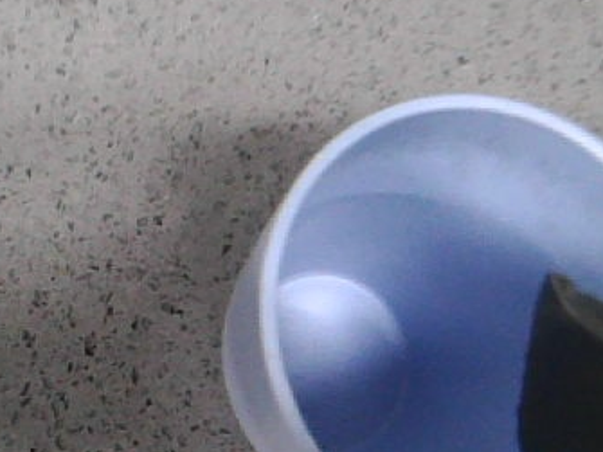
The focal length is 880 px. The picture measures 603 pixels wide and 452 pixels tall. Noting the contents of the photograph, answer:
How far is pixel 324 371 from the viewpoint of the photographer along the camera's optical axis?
248 millimetres

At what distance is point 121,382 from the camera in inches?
9.18

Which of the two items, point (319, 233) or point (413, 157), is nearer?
point (413, 157)

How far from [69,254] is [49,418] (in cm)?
4.2

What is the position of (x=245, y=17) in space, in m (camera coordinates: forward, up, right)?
(0.267, 0.064, -0.017)

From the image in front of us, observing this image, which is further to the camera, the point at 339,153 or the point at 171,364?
the point at 171,364

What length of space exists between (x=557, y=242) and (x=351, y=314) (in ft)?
0.27

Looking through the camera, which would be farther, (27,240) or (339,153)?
(27,240)

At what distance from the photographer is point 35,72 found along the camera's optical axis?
246mm

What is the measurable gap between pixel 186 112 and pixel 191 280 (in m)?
0.05

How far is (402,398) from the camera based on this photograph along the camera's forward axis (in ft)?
0.82

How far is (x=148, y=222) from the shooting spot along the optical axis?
0.24 meters

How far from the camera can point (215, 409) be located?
0.24 m

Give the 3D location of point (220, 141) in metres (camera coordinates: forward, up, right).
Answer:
(0.255, 0.025, -0.024)

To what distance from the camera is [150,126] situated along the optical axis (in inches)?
9.88

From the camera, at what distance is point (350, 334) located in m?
0.25

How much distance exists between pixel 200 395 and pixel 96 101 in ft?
0.28

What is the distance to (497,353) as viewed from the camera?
0.696 ft

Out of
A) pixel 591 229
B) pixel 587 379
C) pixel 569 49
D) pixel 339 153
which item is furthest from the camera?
pixel 569 49

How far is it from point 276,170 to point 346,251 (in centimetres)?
3.4

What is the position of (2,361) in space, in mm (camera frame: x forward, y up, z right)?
(227, -34, -77)

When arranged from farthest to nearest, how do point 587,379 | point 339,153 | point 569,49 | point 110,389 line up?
1. point 569,49
2. point 110,389
3. point 339,153
4. point 587,379
